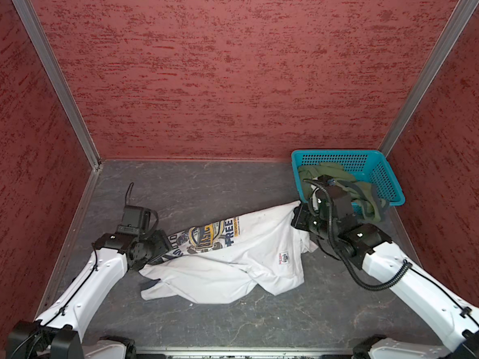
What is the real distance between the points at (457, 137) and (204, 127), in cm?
80.7
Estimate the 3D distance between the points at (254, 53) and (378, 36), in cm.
37.3
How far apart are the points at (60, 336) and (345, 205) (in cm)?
54.0
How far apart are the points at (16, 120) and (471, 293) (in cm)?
133.0
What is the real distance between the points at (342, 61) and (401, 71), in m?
0.218
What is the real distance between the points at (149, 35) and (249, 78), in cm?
33.3
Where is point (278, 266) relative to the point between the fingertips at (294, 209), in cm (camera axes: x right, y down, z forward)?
-4.2, 16.4, 1.4
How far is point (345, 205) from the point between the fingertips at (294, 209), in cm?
23.4
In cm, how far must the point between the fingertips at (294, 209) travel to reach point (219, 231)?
24.5
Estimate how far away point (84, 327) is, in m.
0.462
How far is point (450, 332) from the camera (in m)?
0.428
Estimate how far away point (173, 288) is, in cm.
87.4
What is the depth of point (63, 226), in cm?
104.4
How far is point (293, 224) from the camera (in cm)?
72.9
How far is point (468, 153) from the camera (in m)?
0.821
